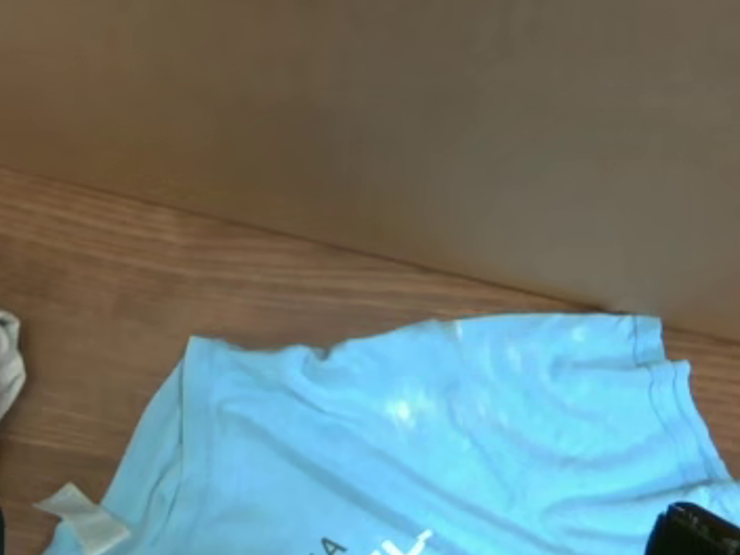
Question: Tell me the distance from the viewpoint to the blue fabric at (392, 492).
[A] 171.9 cm
[B] 83.3 cm
[C] 40.3 cm
[D] 19.5 cm
Answer: C

Question: My fingers vs the blue fabric: how far apart, left to right?
[A] left by 3.7 cm
[B] right by 3.7 cm
Answer: B

